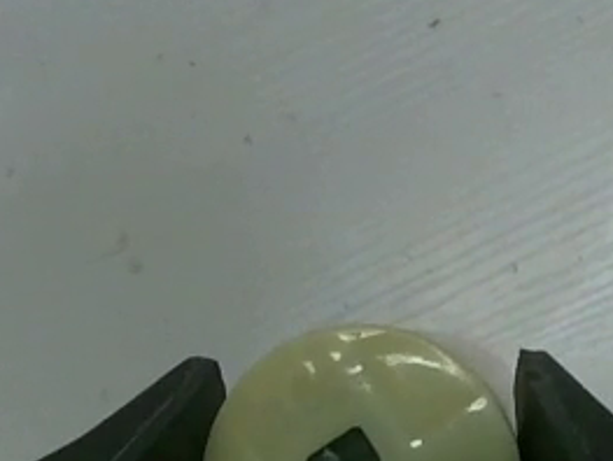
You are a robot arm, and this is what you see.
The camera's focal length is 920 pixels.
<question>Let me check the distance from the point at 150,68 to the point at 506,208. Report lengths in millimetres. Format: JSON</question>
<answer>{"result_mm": 110}</answer>
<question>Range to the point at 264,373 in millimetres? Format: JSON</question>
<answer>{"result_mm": 132}</answer>
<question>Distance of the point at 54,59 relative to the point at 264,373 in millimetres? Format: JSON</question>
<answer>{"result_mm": 174}</answer>
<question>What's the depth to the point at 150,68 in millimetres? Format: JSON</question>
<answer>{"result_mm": 270}</answer>
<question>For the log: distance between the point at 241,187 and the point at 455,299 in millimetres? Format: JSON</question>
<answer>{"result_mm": 67}</answer>
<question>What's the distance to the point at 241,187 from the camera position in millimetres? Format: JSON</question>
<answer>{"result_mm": 256}</answer>
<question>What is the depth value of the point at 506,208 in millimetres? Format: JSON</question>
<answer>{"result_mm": 239}</answer>
